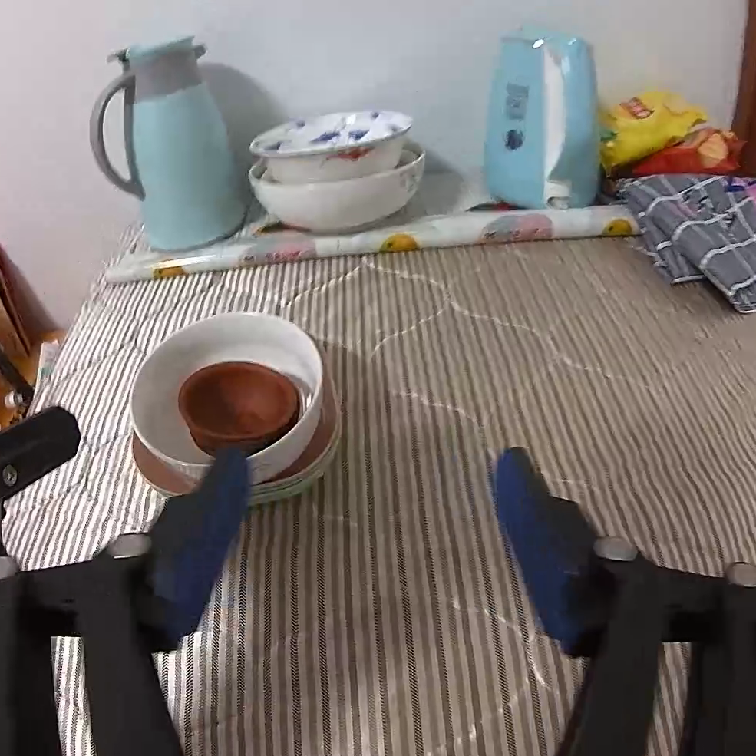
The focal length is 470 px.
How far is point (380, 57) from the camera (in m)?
0.509
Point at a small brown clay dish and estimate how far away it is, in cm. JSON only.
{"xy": [232, 404], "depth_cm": 27.6}
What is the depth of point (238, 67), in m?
0.500
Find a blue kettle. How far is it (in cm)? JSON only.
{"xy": [186, 178], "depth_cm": 46.1}
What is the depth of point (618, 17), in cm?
46.9
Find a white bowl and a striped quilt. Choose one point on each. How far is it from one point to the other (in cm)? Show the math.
White bowl: pixel (326, 206), depth ≈ 44.1 cm
Striped quilt: pixel (369, 656), depth ≈ 21.2 cm
Difference across the image ≈ 29.9 cm
Depth difference = 44.1 - 21.2 = 22.9 cm
Straight-line distance = sqrt(difference across the image^2 + depth difference^2) = sqrt(29.9^2 + 22.9^2) = 37.7 cm
